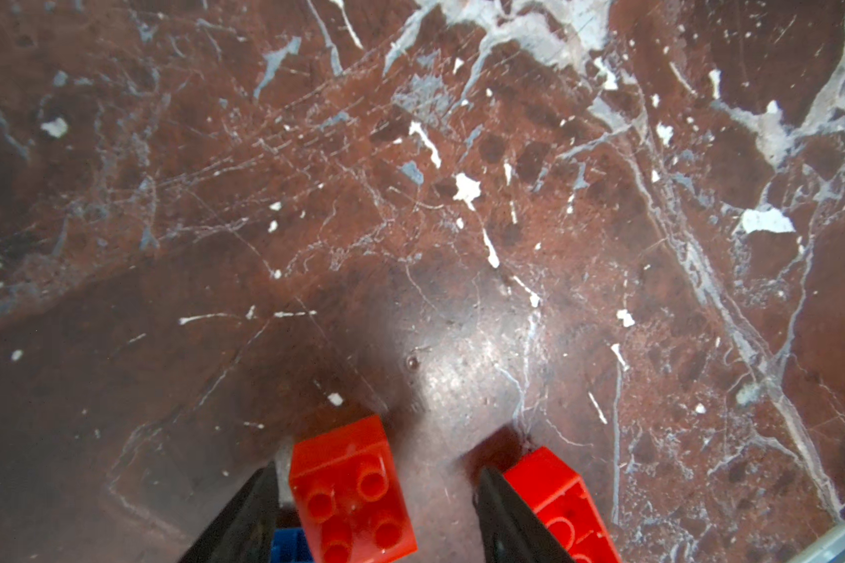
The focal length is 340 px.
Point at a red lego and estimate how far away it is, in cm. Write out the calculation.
Location: (343, 480)
Opposite edges: (300, 519), (399, 485)
Span in pixels = √((399 - 300)² + (519 - 485)²) = 105 px
True span ≈ 3.1 cm
Distance from the camera = focal length · true span / span in pixels = 340 · 3.1 / 105 = 10.0 cm
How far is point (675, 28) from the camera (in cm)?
12.5
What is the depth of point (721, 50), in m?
0.129
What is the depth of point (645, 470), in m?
0.144
